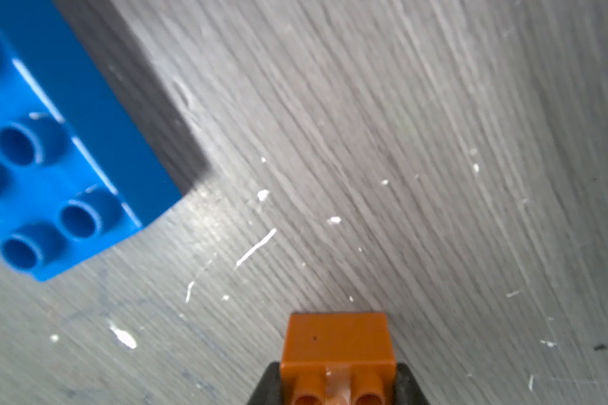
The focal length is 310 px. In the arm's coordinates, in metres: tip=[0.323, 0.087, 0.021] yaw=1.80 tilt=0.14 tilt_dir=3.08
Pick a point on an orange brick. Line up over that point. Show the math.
Orange brick: at (338, 336)
Spot straight below the gripper: (351, 377)
Offset right in the image ~ -0.004 m
Offset up in the image ~ 0.015 m
Image right, in the arm's axes = (cos(yaw), sin(yaw)) = (cos(1.80), sin(1.80)) = (-0.227, 0.974)
Image up, in the arm's axes = (-sin(yaw), cos(yaw)) = (-0.974, -0.227)
Move = offset right * image right + offset up * image up = -0.004 * (-0.227, 0.974) + 0.015 * (-0.974, -0.227) = (-0.014, -0.007) m
Target = tip + move = (0.323, 0.087) + (-0.014, -0.007) = (0.309, 0.080) m
Length of the move = sqrt((-0.014)**2 + (-0.007)**2) = 0.016 m
Lined up before the move (within 0.02 m)? 0.016 < 0.02, so yes
